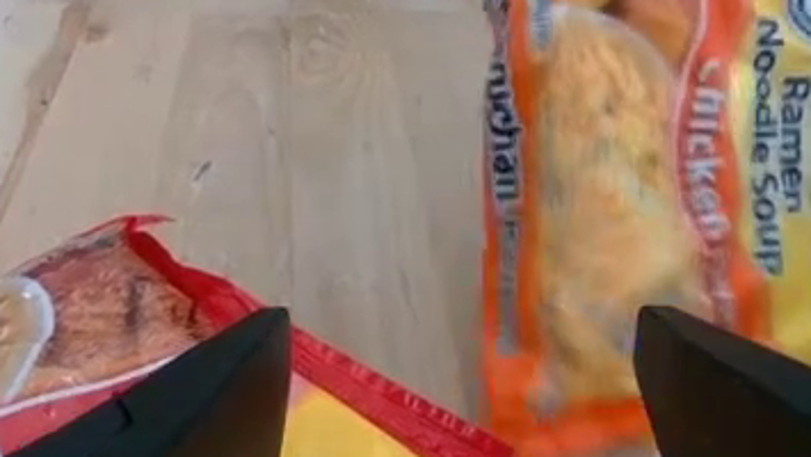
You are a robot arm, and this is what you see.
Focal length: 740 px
the packet at [663, 183] left-right offset: Right by 5.9cm
the packet at [663, 183] distance along gripper axis: 8.3cm
